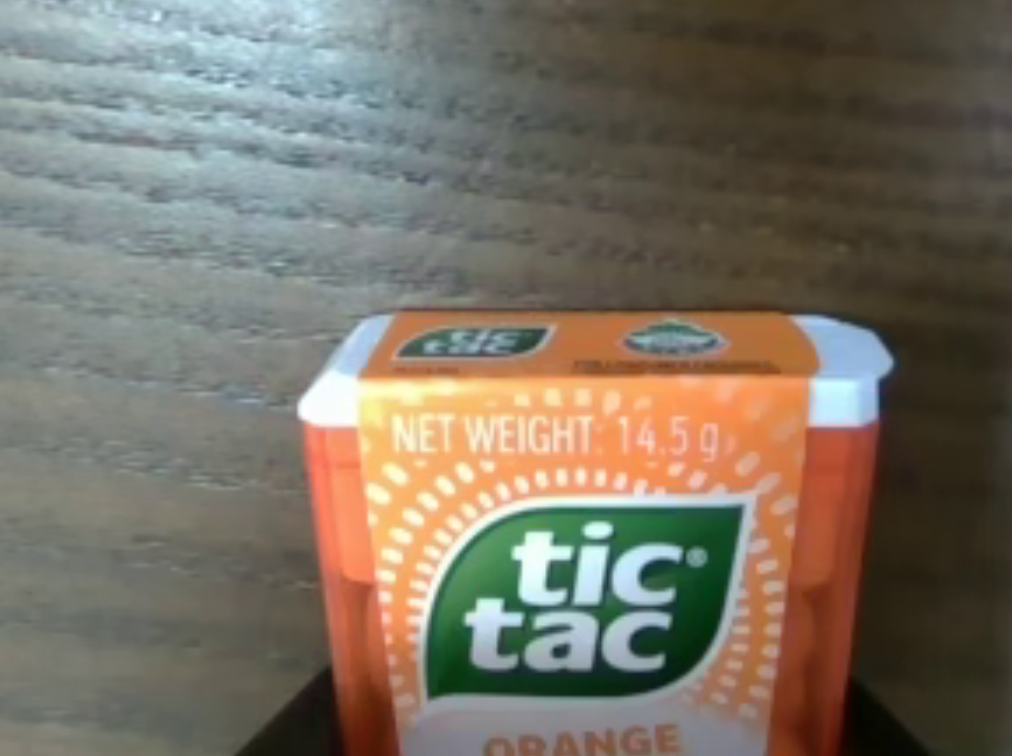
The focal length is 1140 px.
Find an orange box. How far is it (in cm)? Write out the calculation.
Location: (597, 467)
Edge pixels: (330, 633), (849, 633)
Size in the image = 849 − 330 = 519 px
Real size ≈ 3.3 cm
Distance from the camera = focal length × real size ÷ size in the image = 1140 × 3.3 ÷ 519 = 7.2 cm
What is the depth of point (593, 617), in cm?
7.0
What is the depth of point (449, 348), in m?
0.075
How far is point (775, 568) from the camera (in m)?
0.069
